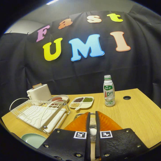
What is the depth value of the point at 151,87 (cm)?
50.3
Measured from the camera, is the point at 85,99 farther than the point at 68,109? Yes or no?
yes
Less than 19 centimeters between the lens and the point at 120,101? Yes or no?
no
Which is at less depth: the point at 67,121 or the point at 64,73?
point at 67,121
